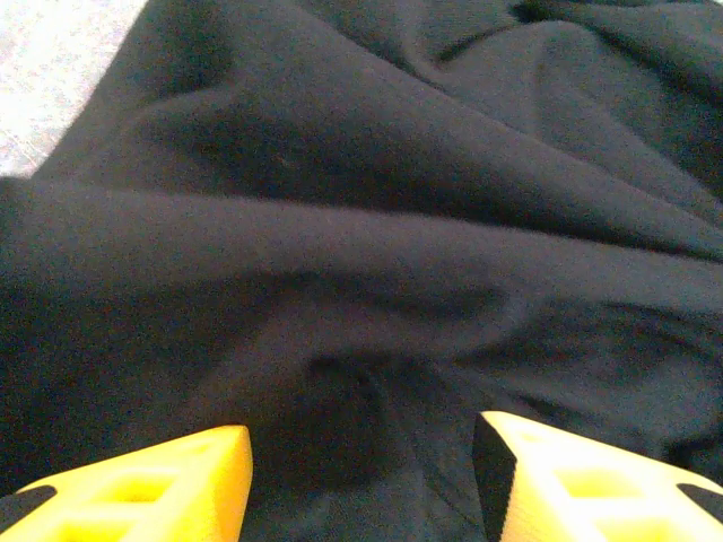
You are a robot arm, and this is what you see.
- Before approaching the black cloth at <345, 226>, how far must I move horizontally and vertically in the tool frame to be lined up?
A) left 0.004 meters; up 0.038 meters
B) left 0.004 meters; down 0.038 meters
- A)
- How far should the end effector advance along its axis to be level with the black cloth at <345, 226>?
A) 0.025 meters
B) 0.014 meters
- A)
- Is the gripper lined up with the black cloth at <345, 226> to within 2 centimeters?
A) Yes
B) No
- B)
